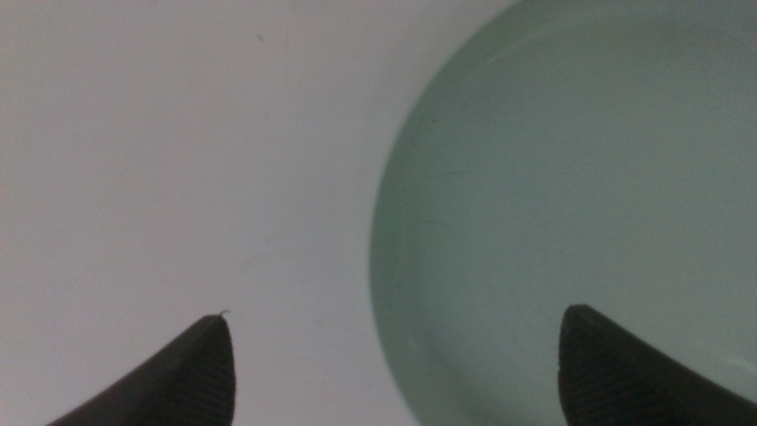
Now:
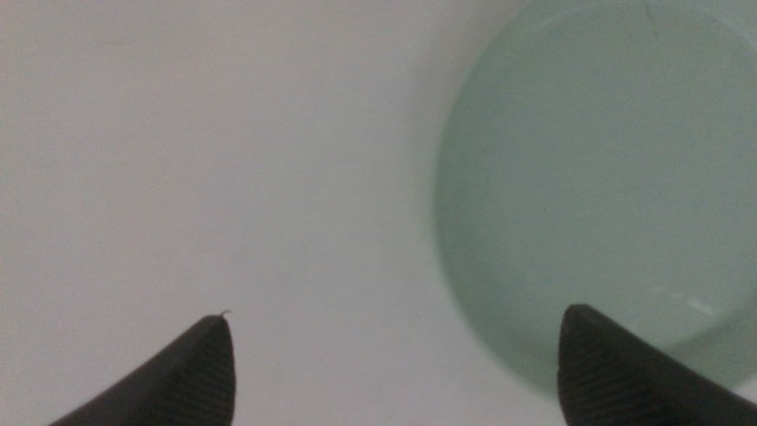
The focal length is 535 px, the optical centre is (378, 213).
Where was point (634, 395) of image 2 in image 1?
on the gripper
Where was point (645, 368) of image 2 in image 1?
on the gripper
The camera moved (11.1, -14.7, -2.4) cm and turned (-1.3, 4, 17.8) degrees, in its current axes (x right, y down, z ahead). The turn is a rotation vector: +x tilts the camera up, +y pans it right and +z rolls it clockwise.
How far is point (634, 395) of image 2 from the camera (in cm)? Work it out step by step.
In image 1: it moves with the camera, so can't triangulate
Estimated depth ≈ 8.7 cm
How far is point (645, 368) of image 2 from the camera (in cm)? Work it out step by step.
In image 1: it moves with the camera, so can't triangulate
Estimated depth ≈ 8.8 cm
